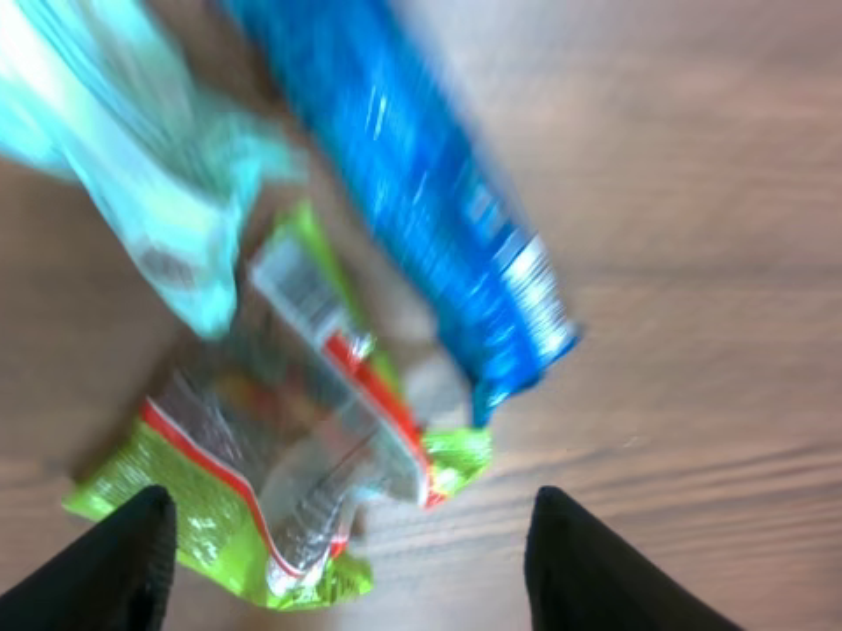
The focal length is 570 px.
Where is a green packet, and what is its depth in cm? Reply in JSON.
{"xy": [278, 439], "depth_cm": 20.1}
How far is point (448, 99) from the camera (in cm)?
18.2
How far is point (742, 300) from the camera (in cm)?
23.9
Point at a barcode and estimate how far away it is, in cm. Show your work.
Position in the image: (290, 279)
Edge pixels: (265, 250), (333, 332)
Apparent span = √((333 - 265)² + (332 - 250)²) = 107 px
True span ≈ 4.0 cm
Depth = focal length × true span / apparent span = 570 × 4.0 / 107 = 21.3 cm
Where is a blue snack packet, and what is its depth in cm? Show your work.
Position in the image: (360, 86)
Edge pixels: (358, 210), (471, 142)
Apparent span = √((471 - 358)² + (210 - 142)²) = 132 px
True span ≈ 4.2 cm
Depth = focal length × true span / apparent span = 570 × 4.2 / 132 = 18.1 cm
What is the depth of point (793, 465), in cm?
27.3
